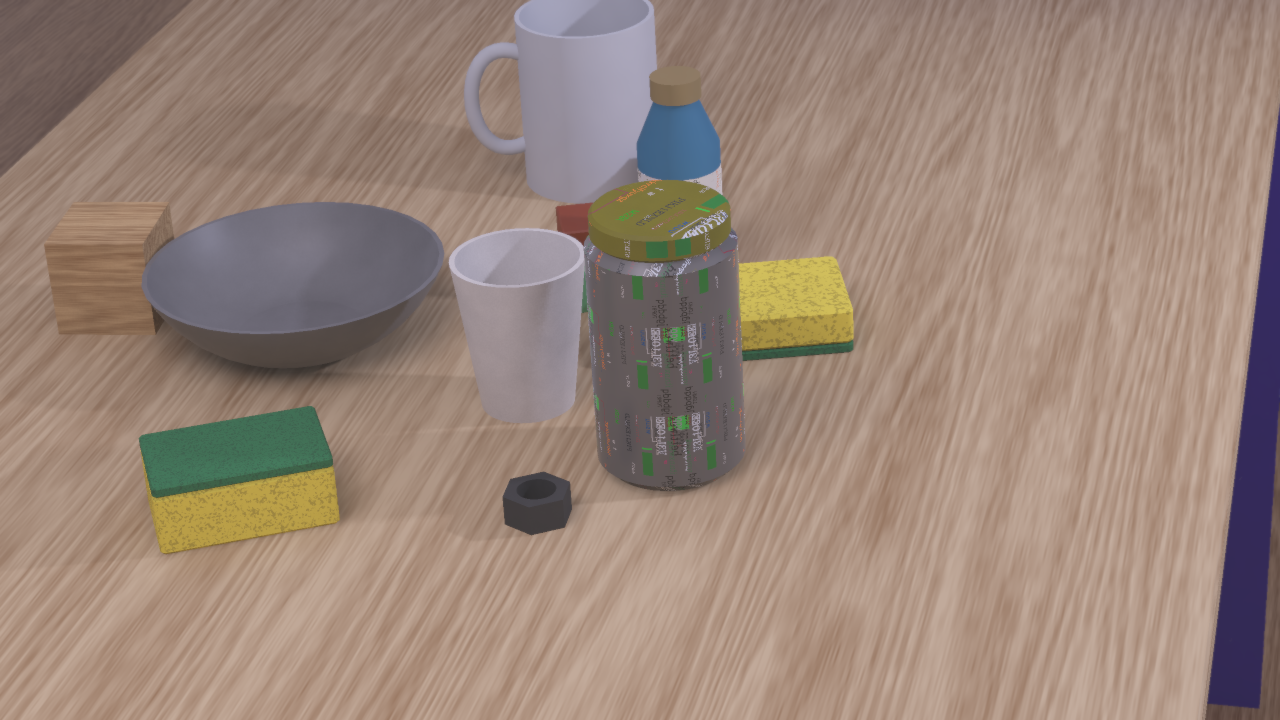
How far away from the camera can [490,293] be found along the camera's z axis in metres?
1.494

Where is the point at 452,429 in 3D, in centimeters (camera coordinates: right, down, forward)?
(-10.4, 3.9, 153.8)

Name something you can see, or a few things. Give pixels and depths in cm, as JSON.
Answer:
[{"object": "mug", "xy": [575, 93], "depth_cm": 176.2}, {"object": "sponge", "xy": [239, 479], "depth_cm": 142.5}]

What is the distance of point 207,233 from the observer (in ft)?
5.524

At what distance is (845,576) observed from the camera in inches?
54.46

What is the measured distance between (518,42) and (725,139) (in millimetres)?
178

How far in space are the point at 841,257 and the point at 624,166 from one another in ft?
0.556

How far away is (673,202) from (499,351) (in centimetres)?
14.7

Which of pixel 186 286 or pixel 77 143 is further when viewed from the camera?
pixel 77 143

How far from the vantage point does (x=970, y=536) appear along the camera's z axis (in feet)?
4.628

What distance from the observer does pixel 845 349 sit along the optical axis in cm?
159.3

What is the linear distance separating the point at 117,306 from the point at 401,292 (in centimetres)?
16.9

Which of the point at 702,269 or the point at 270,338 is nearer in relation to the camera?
the point at 702,269

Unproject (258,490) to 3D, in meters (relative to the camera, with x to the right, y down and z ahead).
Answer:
(-0.197, 0.067, 1.431)

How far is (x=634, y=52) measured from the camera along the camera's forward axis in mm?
1762

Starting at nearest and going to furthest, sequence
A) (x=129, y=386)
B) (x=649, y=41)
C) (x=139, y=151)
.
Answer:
(x=129, y=386)
(x=649, y=41)
(x=139, y=151)

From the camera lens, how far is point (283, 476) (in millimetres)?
1433

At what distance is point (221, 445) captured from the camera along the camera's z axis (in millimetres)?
1452
